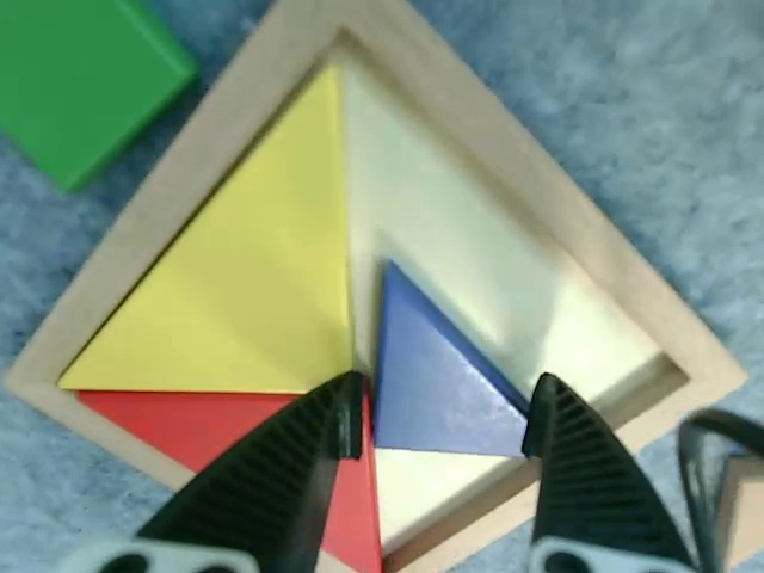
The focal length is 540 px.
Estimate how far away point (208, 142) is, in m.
0.097
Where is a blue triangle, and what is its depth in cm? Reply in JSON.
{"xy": [436, 387], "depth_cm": 12.0}
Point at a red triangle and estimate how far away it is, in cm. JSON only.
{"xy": [180, 418], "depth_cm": 12.6}
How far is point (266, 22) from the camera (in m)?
0.089
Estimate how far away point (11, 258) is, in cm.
11.8
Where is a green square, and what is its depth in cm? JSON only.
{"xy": [84, 84], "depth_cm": 9.4}
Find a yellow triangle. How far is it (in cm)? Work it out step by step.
Pixel: (252, 288)
Opposite edges: (192, 221), (352, 357)
Span in pixels = √((352 − 192)² + (357 − 221)²) = 210 px
Physical span ≈ 4.3 cm
Depth = focal length × physical span ÷ span in pixels = 540 × 4.3 ÷ 210 = 11.1 cm
